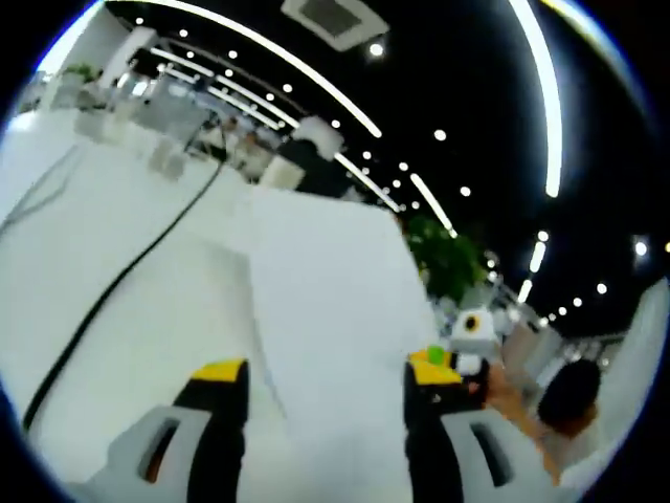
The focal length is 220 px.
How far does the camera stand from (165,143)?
0.262 m

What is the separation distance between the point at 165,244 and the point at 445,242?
0.648m

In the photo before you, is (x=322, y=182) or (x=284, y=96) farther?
(x=284, y=96)

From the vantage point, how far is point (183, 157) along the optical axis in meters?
0.302

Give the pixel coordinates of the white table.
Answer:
(94, 241)

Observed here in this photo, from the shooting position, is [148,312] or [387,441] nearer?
[148,312]

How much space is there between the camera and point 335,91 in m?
3.367

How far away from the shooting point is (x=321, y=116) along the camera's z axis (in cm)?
502.9

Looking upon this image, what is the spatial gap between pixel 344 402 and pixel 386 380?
76 millimetres

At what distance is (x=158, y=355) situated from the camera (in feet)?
0.283

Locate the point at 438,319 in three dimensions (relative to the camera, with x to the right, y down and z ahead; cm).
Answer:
(29.6, 16.3, 54.9)

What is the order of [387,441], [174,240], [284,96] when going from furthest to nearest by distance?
[284,96], [174,240], [387,441]

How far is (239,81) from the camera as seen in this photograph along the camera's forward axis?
3866mm

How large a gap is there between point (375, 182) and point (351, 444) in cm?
612.7

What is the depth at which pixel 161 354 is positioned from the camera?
89 millimetres

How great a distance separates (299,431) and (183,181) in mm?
434

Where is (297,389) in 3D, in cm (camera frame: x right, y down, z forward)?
(-2.3, 9.0, 13.6)

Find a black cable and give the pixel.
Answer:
(136, 262)

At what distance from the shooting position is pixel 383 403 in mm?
170
